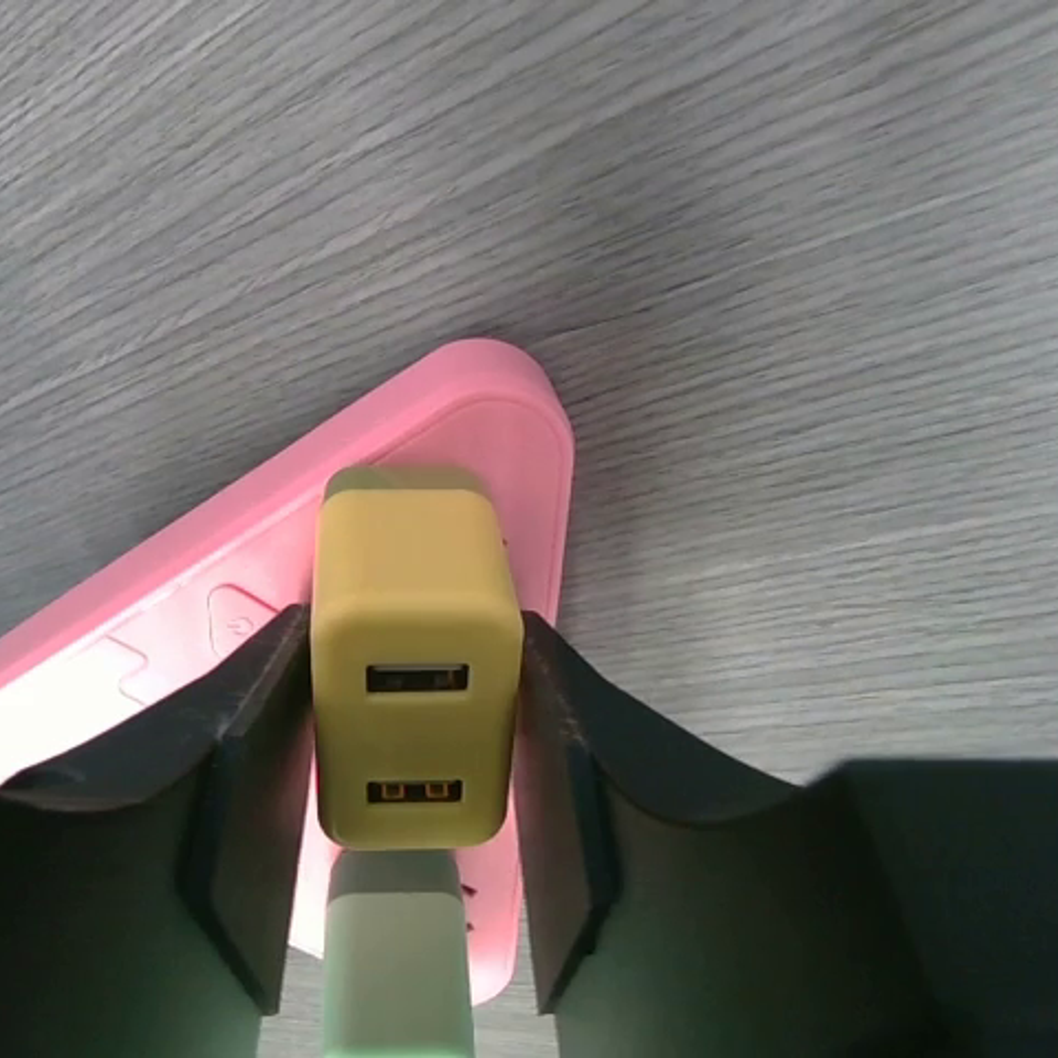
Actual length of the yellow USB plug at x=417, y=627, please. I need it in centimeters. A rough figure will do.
Best guess, 6cm.

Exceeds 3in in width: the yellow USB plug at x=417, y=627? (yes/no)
no

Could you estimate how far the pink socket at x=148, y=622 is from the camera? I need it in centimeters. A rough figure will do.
Close to 15cm.

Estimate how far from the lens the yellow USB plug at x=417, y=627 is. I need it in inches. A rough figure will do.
The depth is 4in.

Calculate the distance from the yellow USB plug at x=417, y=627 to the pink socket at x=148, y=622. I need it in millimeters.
Estimated: 64mm.

